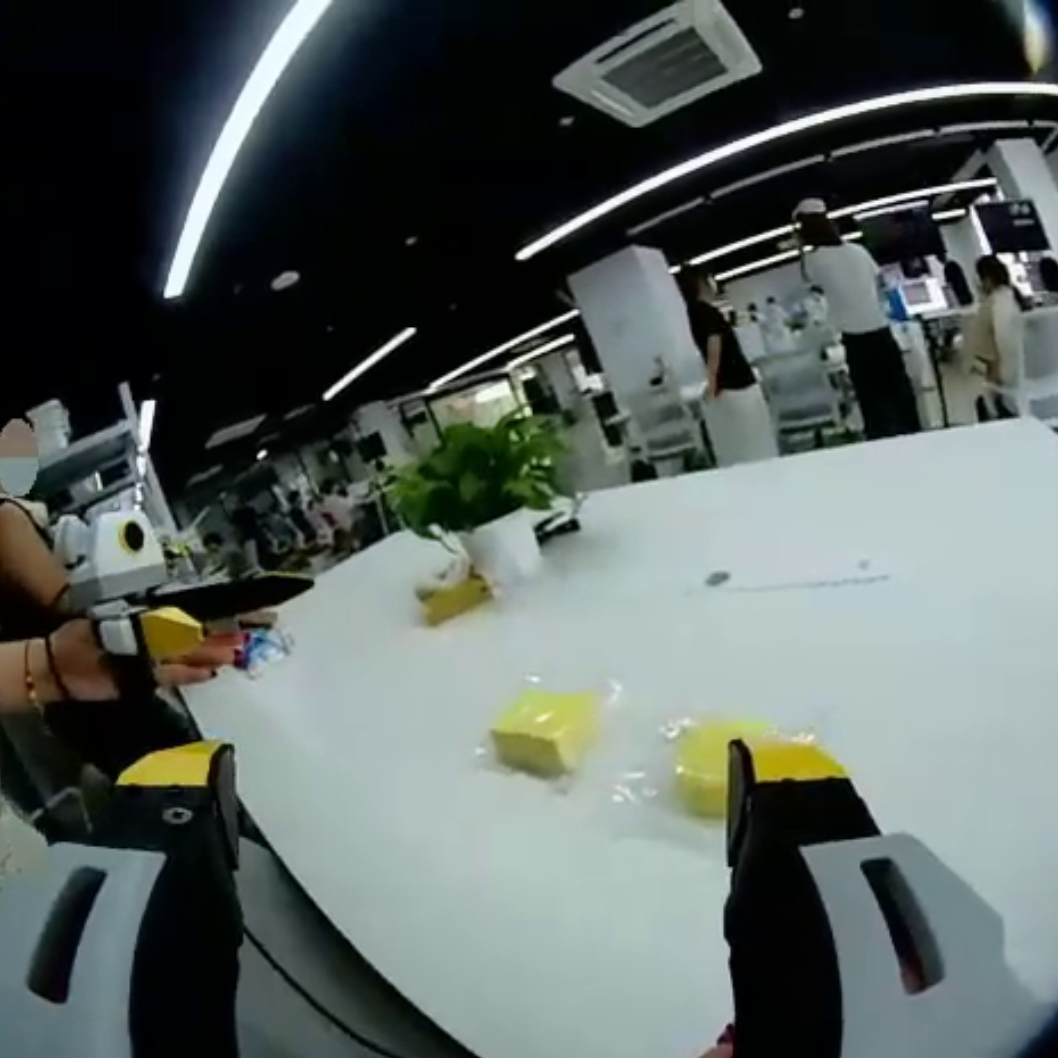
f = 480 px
- Would the yellow silicone block at x=547, y=729 need a longer hook than the plant to pull it in to the camera?
- no
- If this photo were converted to a disparity image with closer points shown lighter, which would be darker, the plant or the yellow silicone block at x=547, y=729?
- the plant
- If both were equally far from the lens, would the yellow silicone block at x=547, y=729 block more of the view behind it than the plant?
- no
- Suppose a gap were cut just big enough for the plant to drop through. Could the yellow silicone block at x=547, y=729 be dropped through it?
- yes
